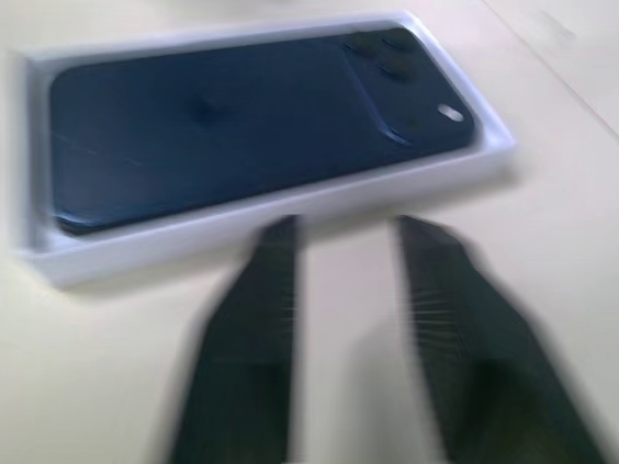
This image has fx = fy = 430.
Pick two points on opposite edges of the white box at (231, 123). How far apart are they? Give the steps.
Physical size: about 18.4 cm
Endpoints: (21, 175), (459, 68)
Size in the image = sqrt((459 - 21)^2 + (175 - 68)^2) = 451 px
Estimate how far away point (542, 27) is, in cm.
25.4
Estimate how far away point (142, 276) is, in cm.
13.0
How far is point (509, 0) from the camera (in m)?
0.267
